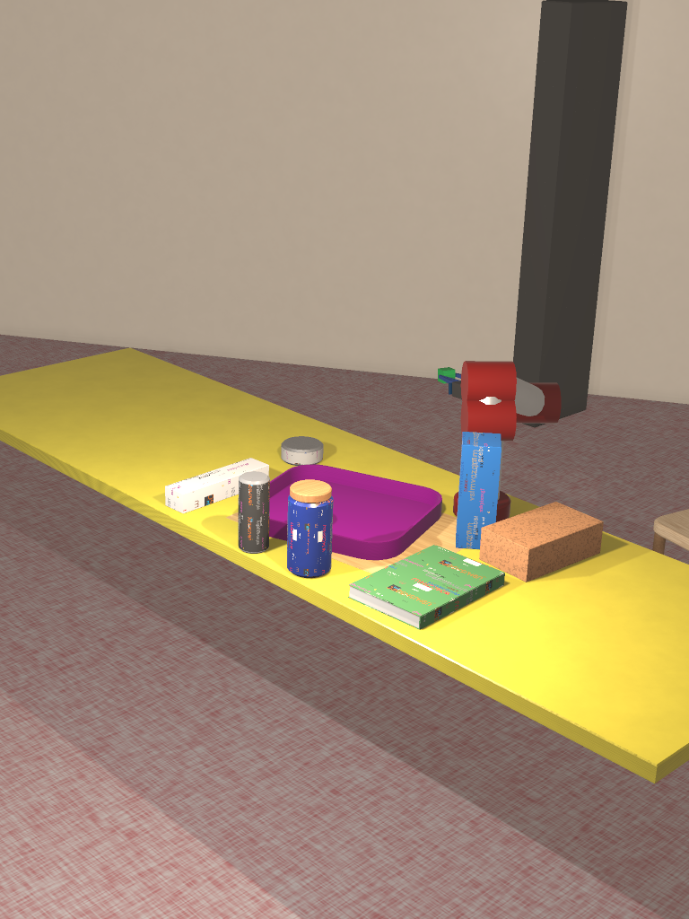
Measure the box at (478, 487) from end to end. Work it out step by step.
Actual span ≈ 20.4 cm
Endpoints: (474, 549), (482, 432)
Apparent span = sqrt((482 - 474)^2 + (549 - 432)^2) = 117 px
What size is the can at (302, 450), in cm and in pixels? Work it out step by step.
Actual span ≈ 8.2 cm
Endpoints: (281, 450), (322, 450)
Apparent span = 322 - 281 = 41 px
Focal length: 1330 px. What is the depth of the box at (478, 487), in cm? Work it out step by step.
Depth = focal length * actual span / apparent span = 1330 * 20.4 / 117 = 231.9 cm
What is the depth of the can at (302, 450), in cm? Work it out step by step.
Depth = focal length * actual span / apparent span = 1330 * 8.2 / 41 = 266.0 cm
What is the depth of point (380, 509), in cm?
246.8
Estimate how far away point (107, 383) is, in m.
3.110
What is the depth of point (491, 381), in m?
2.359
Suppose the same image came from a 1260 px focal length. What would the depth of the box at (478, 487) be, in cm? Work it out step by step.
Depth = focal length * actual span / apparent span = 1260 * 20.4 / 117 = 219.7 cm
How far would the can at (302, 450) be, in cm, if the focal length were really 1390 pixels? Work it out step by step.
Depth = focal length * actual span / apparent span = 1390 * 8.2 / 41 = 278.0 cm
